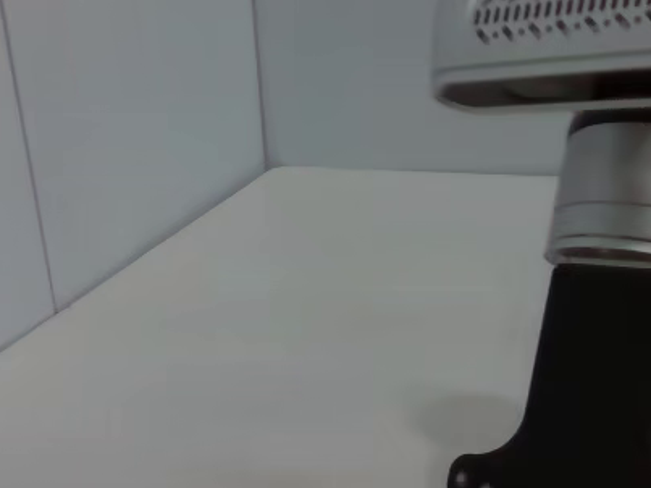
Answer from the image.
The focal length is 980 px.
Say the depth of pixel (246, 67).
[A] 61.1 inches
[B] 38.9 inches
B
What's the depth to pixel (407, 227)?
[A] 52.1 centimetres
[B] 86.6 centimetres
B
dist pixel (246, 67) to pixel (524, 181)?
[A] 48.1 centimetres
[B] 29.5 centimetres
B
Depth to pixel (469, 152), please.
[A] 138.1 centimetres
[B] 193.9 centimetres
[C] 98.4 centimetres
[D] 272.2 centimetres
C
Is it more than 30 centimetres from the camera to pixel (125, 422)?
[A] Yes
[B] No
A
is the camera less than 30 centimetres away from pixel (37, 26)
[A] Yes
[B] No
B
